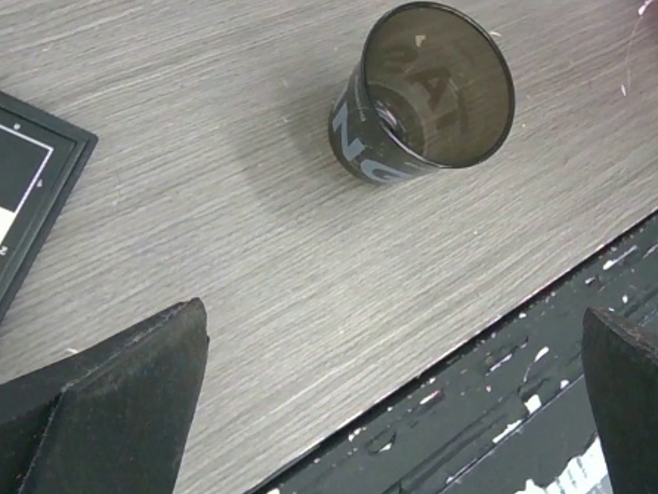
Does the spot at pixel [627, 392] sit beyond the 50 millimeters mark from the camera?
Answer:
Yes
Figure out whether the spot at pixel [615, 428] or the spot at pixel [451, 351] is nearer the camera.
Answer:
The spot at pixel [615, 428]
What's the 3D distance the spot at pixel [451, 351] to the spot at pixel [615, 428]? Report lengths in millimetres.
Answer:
283 millimeters
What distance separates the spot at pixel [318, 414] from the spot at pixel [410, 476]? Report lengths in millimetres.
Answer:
69 millimeters
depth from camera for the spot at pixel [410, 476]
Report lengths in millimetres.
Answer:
376 millimeters
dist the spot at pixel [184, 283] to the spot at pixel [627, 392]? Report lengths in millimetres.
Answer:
274 millimeters
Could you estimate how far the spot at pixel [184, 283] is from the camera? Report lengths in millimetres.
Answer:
353 millimeters
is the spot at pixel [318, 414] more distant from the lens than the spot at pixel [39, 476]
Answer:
Yes
